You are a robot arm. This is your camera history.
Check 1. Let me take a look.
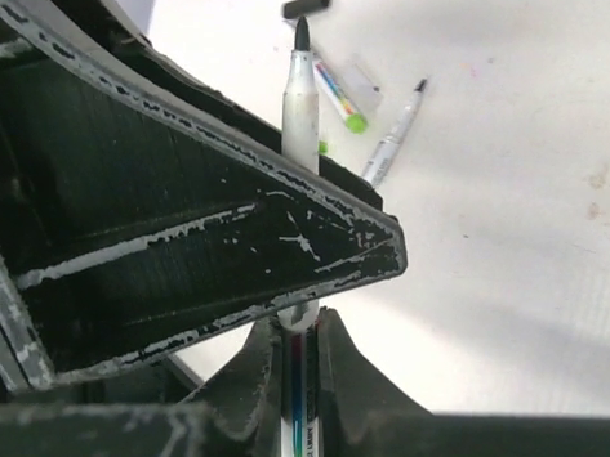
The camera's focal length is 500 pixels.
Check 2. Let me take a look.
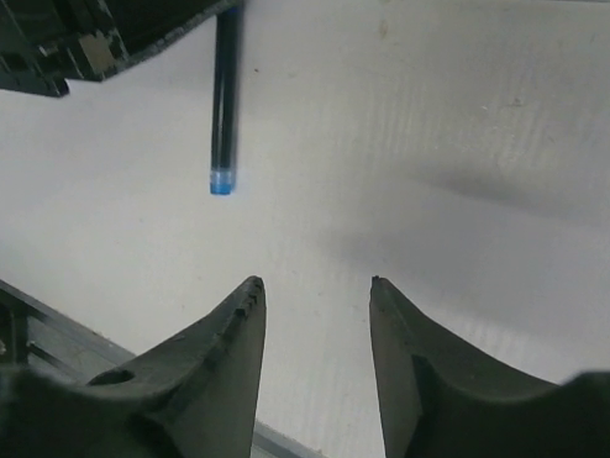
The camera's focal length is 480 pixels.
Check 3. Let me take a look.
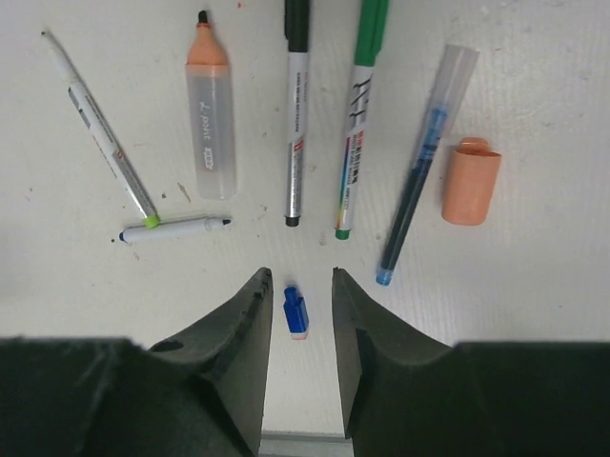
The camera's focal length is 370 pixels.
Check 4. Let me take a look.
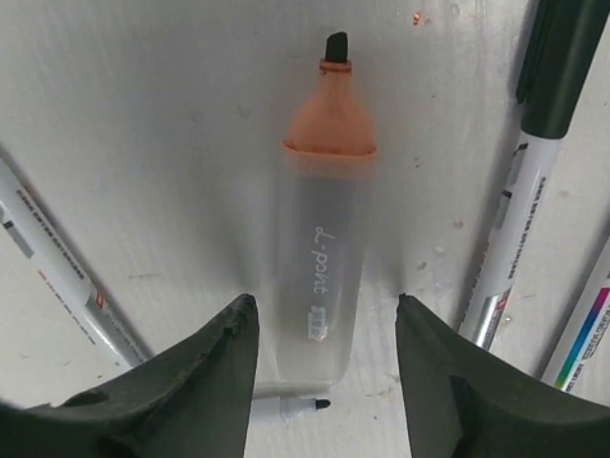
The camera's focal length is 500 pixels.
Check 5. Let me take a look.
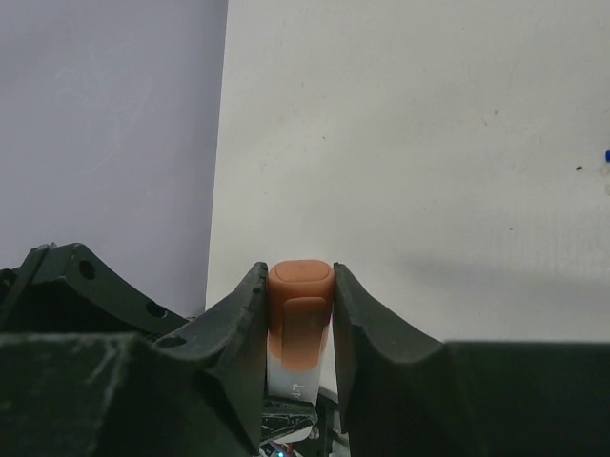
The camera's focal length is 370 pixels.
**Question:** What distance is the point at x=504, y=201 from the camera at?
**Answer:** about 256 millimeters

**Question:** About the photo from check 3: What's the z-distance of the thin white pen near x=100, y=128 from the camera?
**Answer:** about 233 millimeters

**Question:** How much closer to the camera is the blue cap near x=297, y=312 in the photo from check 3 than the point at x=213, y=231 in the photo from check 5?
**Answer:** 359 millimeters

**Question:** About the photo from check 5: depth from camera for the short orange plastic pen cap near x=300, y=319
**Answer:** about 129 millimeters

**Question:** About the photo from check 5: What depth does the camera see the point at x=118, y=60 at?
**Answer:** about 645 millimeters

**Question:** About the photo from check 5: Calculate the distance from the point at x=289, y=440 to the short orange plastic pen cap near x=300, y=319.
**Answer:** about 77 millimeters

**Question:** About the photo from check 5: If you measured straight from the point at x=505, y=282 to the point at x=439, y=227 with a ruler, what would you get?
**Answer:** about 65 millimeters

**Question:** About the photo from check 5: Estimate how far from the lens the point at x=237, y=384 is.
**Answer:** about 67 millimeters

